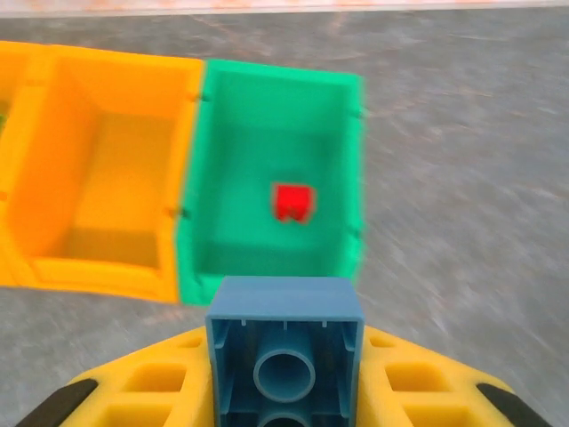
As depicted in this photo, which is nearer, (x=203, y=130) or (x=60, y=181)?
(x=203, y=130)

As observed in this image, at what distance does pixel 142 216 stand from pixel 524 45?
1.424 ft

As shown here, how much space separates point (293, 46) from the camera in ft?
1.202

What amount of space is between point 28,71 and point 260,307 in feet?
0.938

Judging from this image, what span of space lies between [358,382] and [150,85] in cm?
28.3

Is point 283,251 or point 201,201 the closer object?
point 201,201

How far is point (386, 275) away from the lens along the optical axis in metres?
0.302

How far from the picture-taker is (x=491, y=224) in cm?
31.7

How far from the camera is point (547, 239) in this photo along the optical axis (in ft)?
1.033

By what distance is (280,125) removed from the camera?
317 millimetres

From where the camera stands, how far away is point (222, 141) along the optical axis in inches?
12.10

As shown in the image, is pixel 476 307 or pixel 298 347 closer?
pixel 298 347

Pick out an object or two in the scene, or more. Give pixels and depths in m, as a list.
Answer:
- orange container [116, 190]: 0.311 m
- green container [271, 107]: 0.294 m
- light blue lego [284, 325]: 0.078 m

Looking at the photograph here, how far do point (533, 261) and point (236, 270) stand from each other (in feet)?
0.865

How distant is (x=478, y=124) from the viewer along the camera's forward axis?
34.7 centimetres

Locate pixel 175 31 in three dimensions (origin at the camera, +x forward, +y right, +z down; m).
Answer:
(0.368, -0.111, -0.194)

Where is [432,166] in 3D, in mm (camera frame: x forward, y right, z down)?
(332, 145, -45)

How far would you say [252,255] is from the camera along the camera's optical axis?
0.300m
